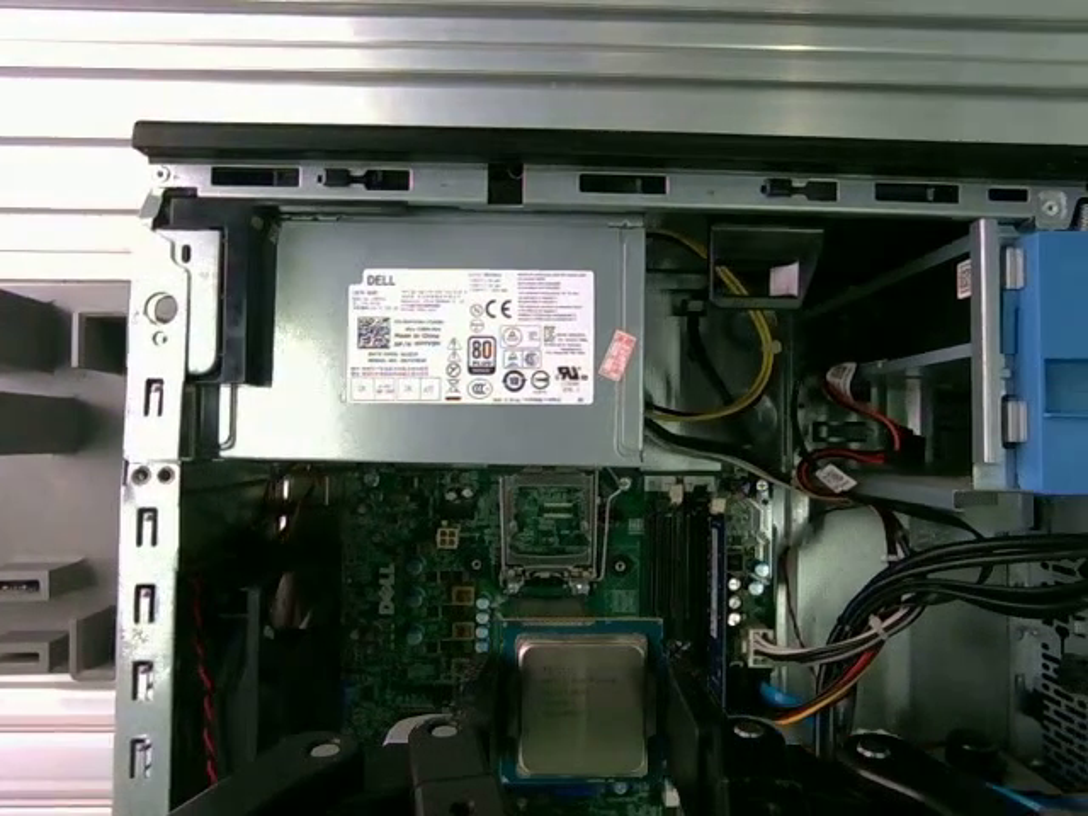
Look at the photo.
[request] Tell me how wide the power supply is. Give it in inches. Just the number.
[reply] 3.1
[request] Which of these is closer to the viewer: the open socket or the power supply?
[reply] power supply
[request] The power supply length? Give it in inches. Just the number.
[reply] 4.5
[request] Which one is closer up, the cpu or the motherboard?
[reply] cpu
